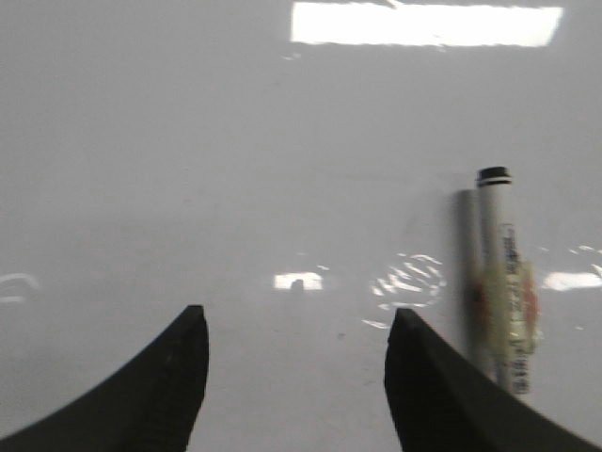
From where the picture was taken, point (263,435) is about 217mm away.
The distance from the camera to point (190,269) comes out to 221mm.
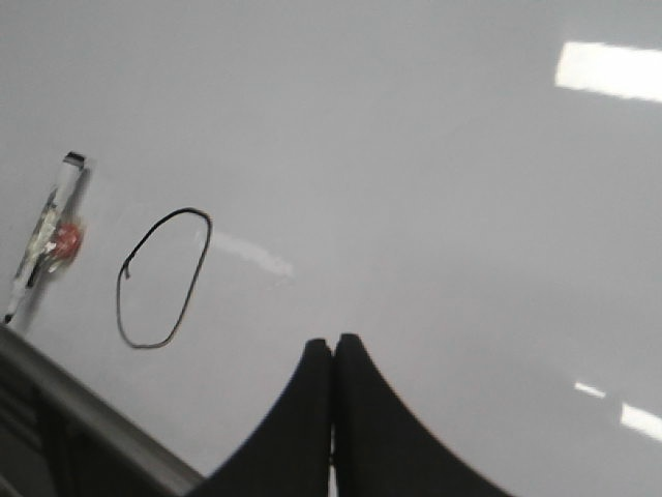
From where the picture was taken, point (562,32) is about 293mm away.
The distance from the camera to point (548,304) comes out to 268mm.
